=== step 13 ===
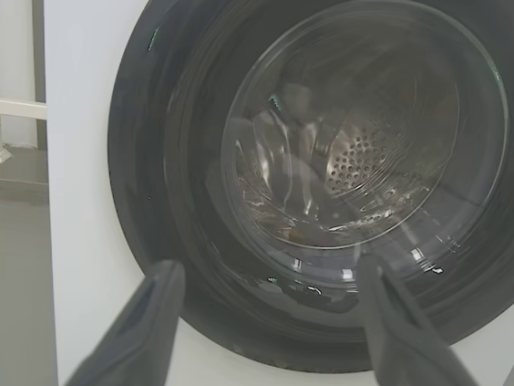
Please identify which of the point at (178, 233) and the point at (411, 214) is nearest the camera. The point at (178, 233).
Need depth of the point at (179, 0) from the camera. 0.332 m.
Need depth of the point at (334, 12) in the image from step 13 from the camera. 0.381 m.
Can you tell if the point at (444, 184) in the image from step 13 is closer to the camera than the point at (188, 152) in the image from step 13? No.
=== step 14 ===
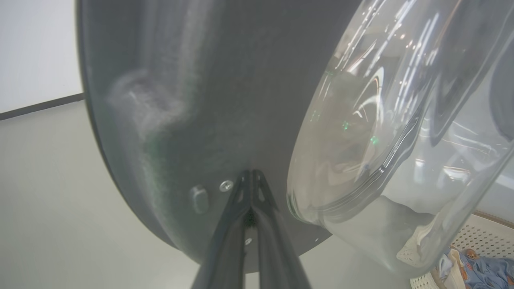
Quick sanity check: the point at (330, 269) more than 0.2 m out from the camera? Yes.
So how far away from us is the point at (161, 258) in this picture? 0.542 m.
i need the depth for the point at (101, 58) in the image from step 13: 0.367 m.
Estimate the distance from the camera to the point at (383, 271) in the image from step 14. 0.491 m.
